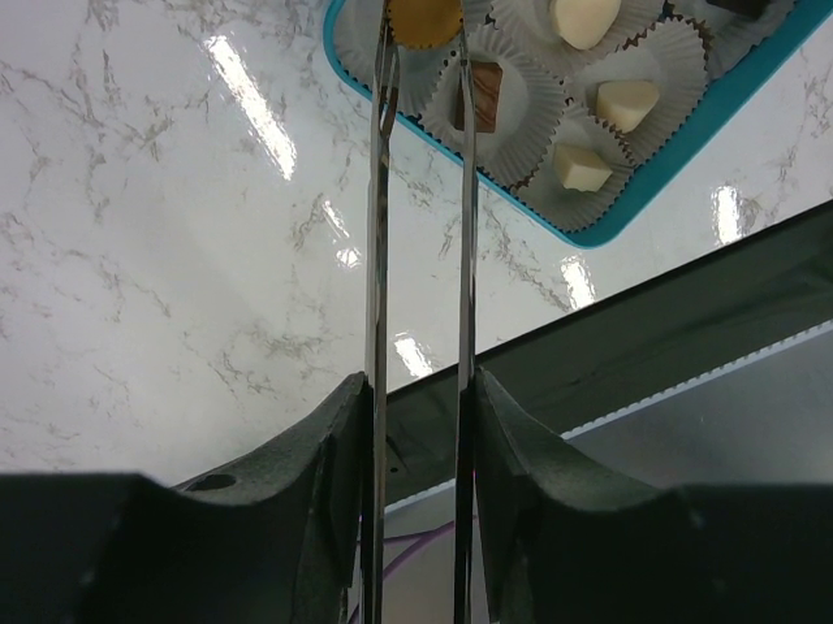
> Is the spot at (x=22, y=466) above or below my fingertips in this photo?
Below
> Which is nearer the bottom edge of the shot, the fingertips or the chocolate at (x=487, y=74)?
The fingertips
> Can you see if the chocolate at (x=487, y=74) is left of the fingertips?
No
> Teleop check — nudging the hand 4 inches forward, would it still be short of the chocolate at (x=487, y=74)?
Yes
